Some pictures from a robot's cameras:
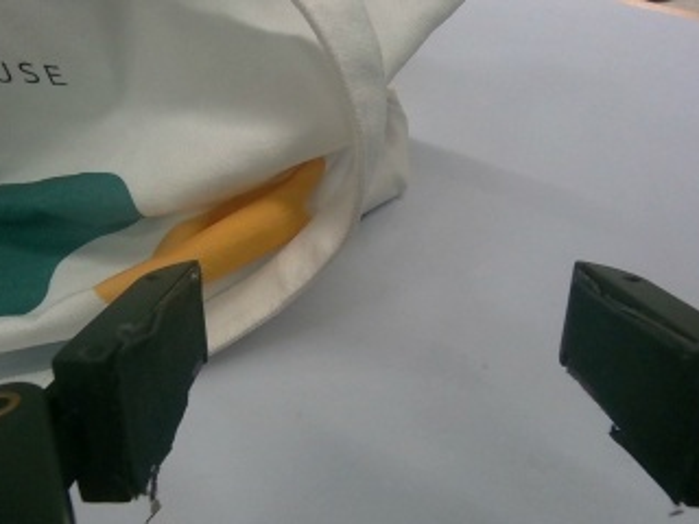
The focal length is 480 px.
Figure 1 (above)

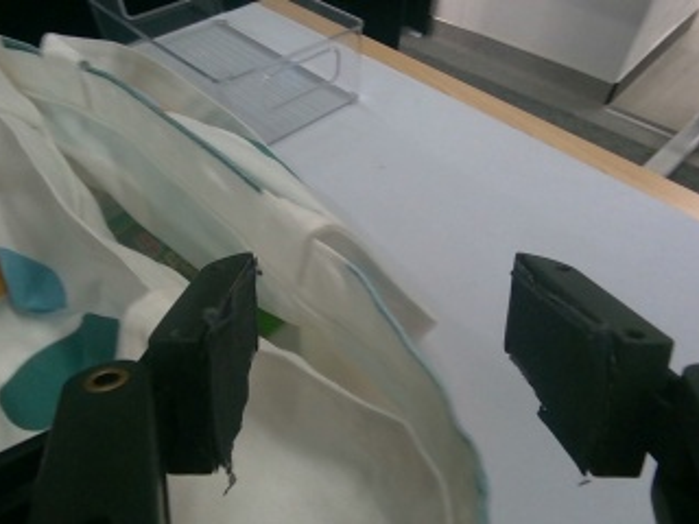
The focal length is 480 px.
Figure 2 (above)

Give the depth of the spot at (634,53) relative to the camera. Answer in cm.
approx. 152.7cm

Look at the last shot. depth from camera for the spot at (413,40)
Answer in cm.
approx. 188.3cm

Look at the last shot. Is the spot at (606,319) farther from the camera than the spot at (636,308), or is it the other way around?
the spot at (636,308)

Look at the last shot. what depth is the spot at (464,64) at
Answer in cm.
approx. 176.1cm

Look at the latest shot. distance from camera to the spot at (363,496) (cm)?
approx. 23.4cm

